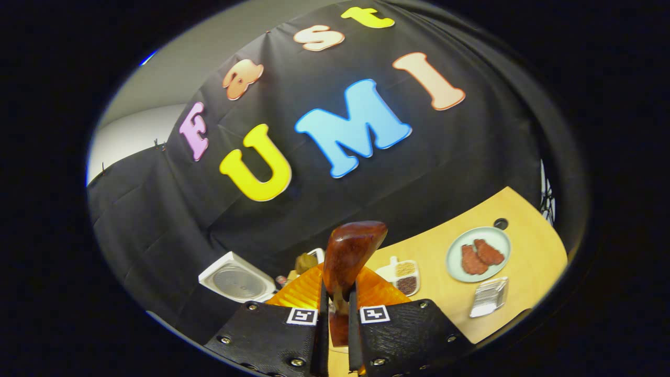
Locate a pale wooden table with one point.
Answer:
(529, 256)

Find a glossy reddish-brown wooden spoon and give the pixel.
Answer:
[348, 252]

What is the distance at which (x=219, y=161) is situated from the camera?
66.3 cm

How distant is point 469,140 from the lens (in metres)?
0.468

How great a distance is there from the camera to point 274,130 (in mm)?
596

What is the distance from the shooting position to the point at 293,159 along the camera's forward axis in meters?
0.632

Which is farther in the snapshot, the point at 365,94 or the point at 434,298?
the point at 365,94

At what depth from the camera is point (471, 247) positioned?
0.358 metres

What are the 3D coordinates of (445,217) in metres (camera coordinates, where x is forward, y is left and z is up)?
(0.619, -0.480, -0.130)

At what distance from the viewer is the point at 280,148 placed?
62.2cm

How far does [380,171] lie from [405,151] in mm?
129

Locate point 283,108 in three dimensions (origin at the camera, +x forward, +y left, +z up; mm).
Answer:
(558, 200, 364)

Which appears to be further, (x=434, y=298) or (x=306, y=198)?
(x=306, y=198)

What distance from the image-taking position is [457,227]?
0.494 meters

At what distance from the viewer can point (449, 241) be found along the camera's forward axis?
46.9cm

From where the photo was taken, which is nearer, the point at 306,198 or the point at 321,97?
the point at 321,97

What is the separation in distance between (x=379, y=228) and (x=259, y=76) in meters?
0.797

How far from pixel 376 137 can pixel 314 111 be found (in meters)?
0.251

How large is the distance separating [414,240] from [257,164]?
2.400 ft
